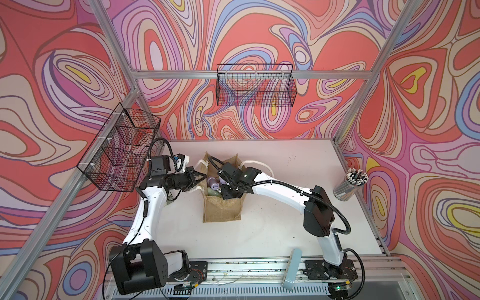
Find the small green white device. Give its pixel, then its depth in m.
(167, 202), 0.922 m
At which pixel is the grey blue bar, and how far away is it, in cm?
(295, 262), 73.2 cm
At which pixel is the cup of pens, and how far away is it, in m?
(354, 180), 0.823 m
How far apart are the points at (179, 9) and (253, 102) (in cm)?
53.5
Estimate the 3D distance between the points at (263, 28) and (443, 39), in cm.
61.9
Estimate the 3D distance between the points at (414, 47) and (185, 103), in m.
1.048
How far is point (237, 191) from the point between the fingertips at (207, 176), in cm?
21.1
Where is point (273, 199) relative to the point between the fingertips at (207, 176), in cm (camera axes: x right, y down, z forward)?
25.1, 5.2, -20.0
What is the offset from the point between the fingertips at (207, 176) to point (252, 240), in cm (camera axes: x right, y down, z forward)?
19.8, 29.8, 5.5
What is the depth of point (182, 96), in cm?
102.3
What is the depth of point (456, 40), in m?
0.566
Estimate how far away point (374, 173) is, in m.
0.921
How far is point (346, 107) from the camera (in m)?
1.077
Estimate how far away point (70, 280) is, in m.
0.594
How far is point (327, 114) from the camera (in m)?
1.116
